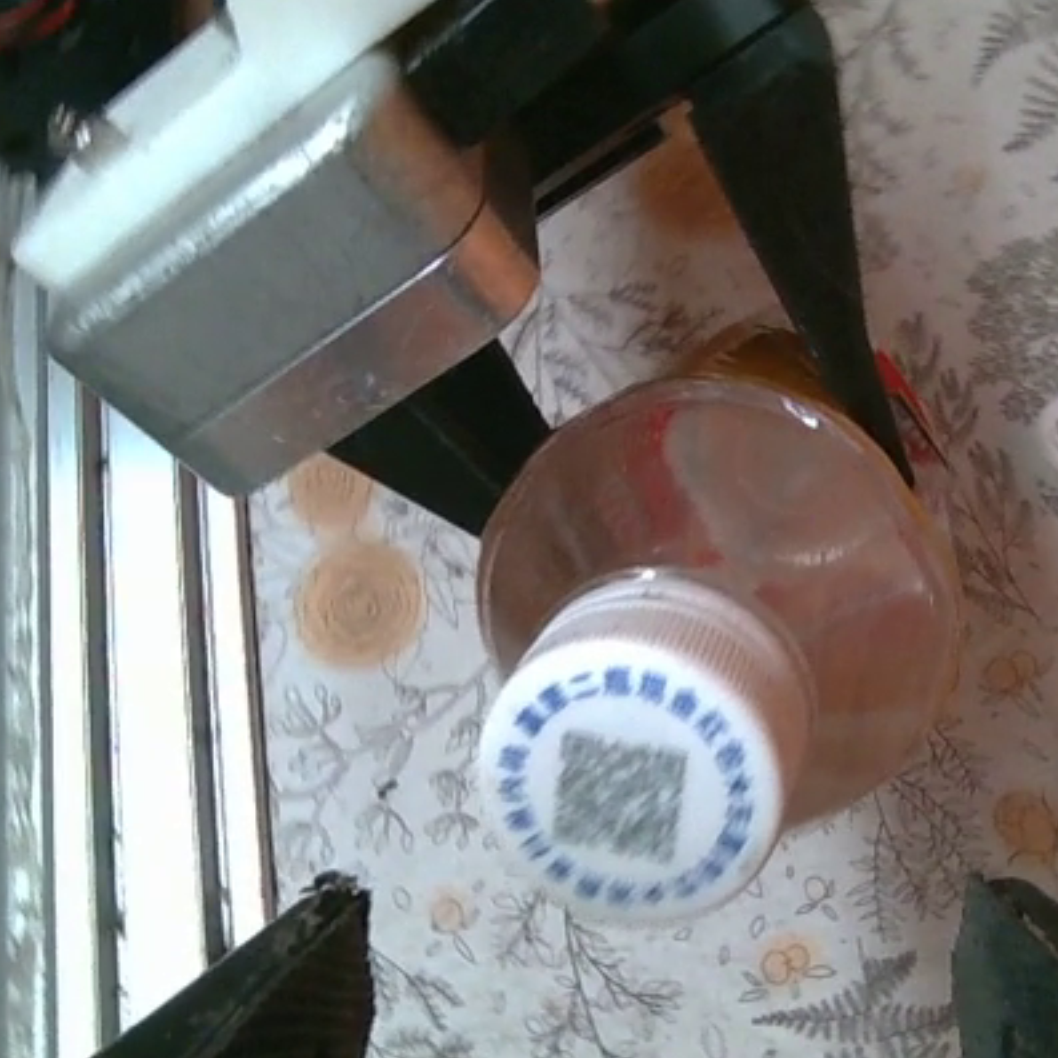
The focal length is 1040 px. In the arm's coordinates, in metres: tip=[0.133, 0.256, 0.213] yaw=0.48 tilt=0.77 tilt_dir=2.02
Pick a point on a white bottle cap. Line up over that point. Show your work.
White bottle cap: at (638, 768)
Spot straight below the gripper: (664, 935)
Gap right in the picture ≈ -0.002 m
Gap up in the picture ≈ 0.015 m
Picture right, in the arm's axes = (cos(yaw), sin(yaw)) = (cos(0.48), sin(0.48)) = (0.887, 0.462)
Picture up, in the arm's axes = (-sin(yaw), cos(yaw)) = (-0.462, 0.887)
Move = gap right · picture right + gap up · picture up = -0.002 · (0.887, 0.462) + 0.015 · (-0.462, 0.887) = (-0.009, 0.012) m
Goal = tip + move = (0.133, 0.256) + (-0.009, 0.012) = (0.124, 0.268) m
Length of the move = √((-0.009)² + 0.012²) = 0.015 m
Lined up before moving (within 0.02 m)? 0.015 < 0.02, so yes
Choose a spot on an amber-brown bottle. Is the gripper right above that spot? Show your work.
Amber-brown bottle: at (816, 566)
Spot straight below the gripper: (664, 935)
Gap right in the picture ≈ 0.020 m
Gap up in the picture ≈ 0.043 m
Picture right, in the arm's axes = (cos(yaw), sin(yaw)) = (cos(0.48), sin(0.48)) = (0.887, 0.462)
Picture up, in the arm's axes = (-sin(yaw), cos(yaw)) = (-0.462, 0.887)
Move = gap right · picture right + gap up · picture up = 0.020 · (0.887, 0.462) + 0.043 · (-0.462, 0.887) = (-0.002, 0.047) m
Goal = tip + move = (0.133, 0.256) + (-0.002, 0.047) = (0.131, 0.303) m
Length of the move = √((-0.002)² + 0.047²) = 0.047 m
Lined up (within 0.02 m)? 0.047 ≥ 0.02, so no
